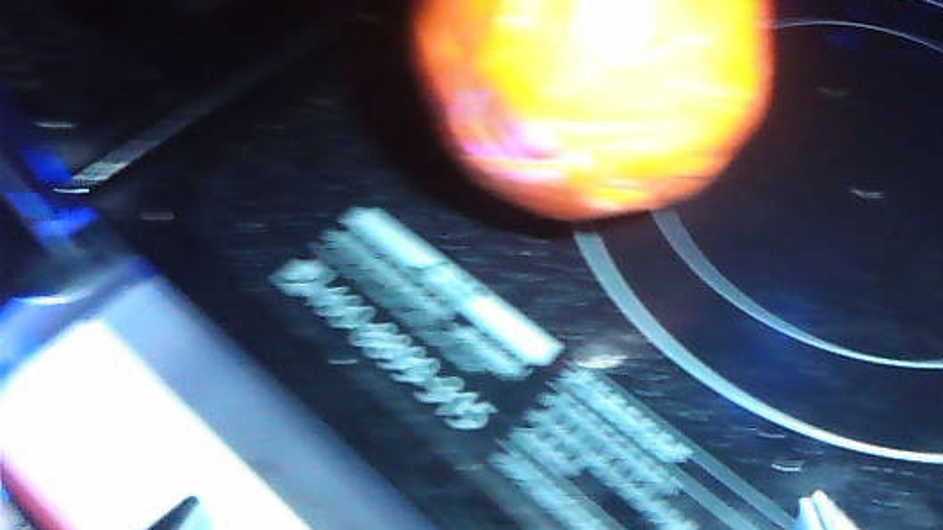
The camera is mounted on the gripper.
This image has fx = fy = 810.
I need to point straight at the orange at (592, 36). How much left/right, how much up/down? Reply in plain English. To point right at the orange at (592, 36), I need to shift 9 millimeters to the right and 22 millimeters up.
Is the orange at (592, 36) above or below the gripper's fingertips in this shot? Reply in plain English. The orange at (592, 36) appears above the gripper's fingertips in the shot.
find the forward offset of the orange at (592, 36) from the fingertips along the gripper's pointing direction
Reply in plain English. Ignoring sideways offset, the orange at (592, 36) is ahead of the fingertips along the approach axis by 87 millimeters.
